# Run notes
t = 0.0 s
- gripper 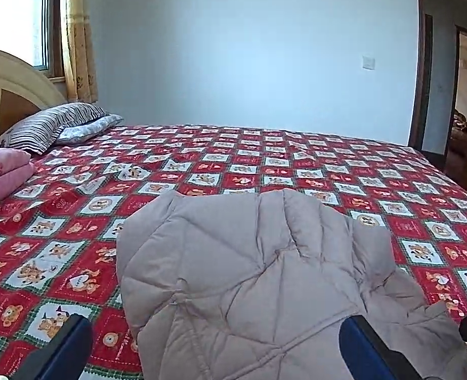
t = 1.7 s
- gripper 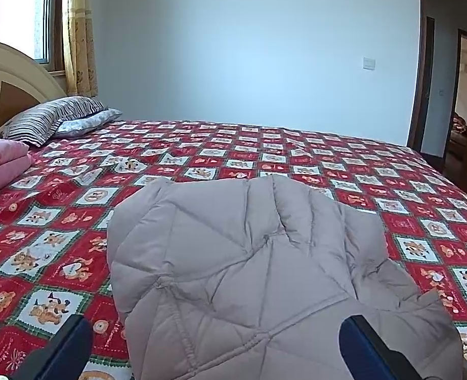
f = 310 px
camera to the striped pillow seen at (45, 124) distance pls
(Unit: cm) 107.8cm.
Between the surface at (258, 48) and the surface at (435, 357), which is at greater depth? The surface at (258, 48).
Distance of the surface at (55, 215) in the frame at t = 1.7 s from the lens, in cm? 53.7cm.
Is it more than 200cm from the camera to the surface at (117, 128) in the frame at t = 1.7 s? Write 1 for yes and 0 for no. 0
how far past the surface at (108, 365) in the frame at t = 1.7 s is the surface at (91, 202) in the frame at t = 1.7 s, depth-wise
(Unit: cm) 34.2cm.
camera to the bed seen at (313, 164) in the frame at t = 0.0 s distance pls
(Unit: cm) 93.6cm.
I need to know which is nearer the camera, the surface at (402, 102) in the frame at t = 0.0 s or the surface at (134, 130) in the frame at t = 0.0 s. The surface at (134, 130) in the frame at t = 0.0 s.
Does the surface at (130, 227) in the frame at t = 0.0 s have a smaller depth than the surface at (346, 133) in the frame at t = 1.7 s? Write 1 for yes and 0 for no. 1
